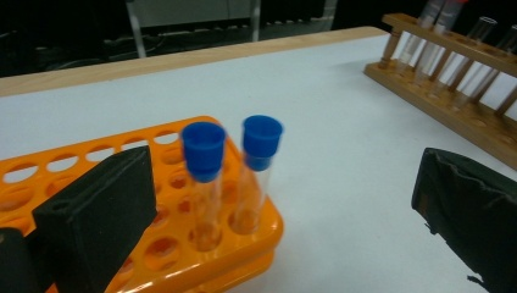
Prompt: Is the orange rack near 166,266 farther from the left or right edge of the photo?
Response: right

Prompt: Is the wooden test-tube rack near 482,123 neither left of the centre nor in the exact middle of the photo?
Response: yes

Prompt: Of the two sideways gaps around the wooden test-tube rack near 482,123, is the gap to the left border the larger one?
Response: yes

